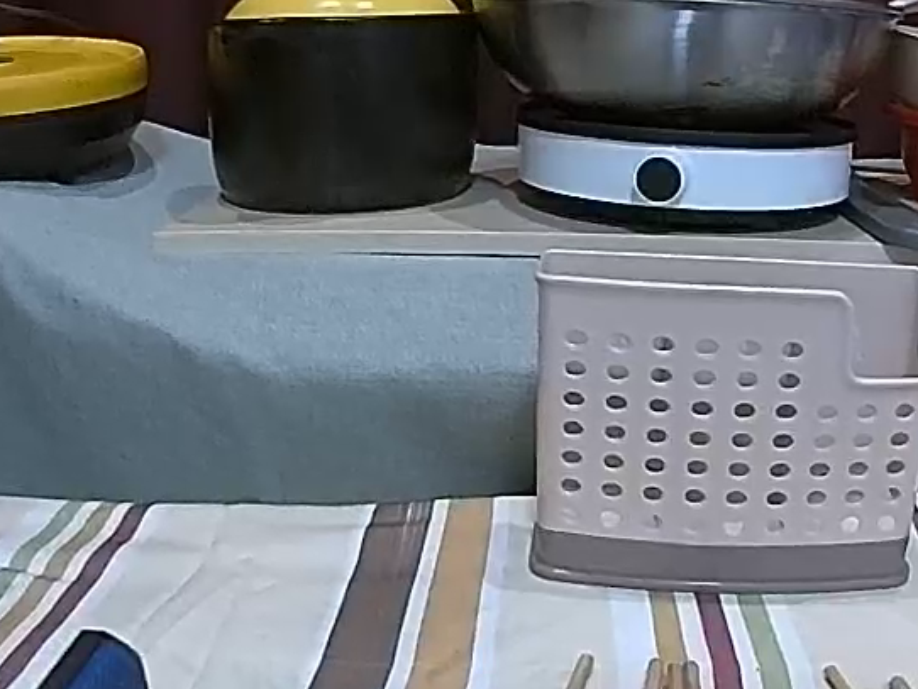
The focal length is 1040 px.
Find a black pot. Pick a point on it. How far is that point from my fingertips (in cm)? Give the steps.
Where the fingertips would meet: at (562, 622), depth: about 13.1 cm
Black pot: at (339, 70), depth: about 70.4 cm
Ahead = object depth - fingertip depth = 70.4 - 13.1 = 57.3 cm
Right of the fingertips: about -15.8 cm
Down from the fingertips: about -23.3 cm
Total distance = sqrt(ahead^2 + right^2 + down^2) = sqrt(57.3^2 + (-15.8)^2 + (-23.3)^2) = 63.8 cm
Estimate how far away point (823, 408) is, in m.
0.457
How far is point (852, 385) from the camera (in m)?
0.450
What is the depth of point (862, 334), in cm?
49.1
